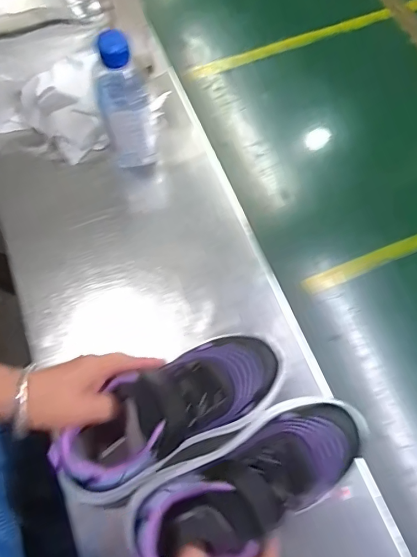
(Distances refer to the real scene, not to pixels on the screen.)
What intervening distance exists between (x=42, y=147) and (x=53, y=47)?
4.98 inches

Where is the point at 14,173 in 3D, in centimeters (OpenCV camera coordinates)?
(-24.0, -13.1, 53.3)

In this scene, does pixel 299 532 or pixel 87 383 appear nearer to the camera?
pixel 87 383

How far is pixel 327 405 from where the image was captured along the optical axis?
40.4cm

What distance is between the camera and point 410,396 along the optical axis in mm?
478

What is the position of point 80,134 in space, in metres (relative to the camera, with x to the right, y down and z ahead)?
(-0.158, -0.178, 0.533)

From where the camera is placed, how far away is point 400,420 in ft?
1.530

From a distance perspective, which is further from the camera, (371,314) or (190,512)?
(371,314)

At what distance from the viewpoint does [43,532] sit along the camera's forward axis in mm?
494

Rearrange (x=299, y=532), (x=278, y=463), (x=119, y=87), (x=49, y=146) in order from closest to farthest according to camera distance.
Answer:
(x=278, y=463)
(x=299, y=532)
(x=119, y=87)
(x=49, y=146)

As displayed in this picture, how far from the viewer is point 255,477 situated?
1.103 ft

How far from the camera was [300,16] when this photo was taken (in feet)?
2.776

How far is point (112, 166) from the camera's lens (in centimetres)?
53.3

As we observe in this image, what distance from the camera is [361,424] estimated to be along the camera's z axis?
400 millimetres

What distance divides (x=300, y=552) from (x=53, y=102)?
0.540 m

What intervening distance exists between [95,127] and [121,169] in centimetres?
6.0

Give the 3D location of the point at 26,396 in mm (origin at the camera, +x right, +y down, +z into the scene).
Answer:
(-139, 90, 335)

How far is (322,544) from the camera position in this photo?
40.6cm

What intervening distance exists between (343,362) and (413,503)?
14.3cm

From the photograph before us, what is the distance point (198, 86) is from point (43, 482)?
1.778ft

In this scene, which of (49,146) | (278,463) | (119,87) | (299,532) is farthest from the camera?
(49,146)

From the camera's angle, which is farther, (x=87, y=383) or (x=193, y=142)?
(x=193, y=142)

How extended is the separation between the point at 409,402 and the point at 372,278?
14.0 cm
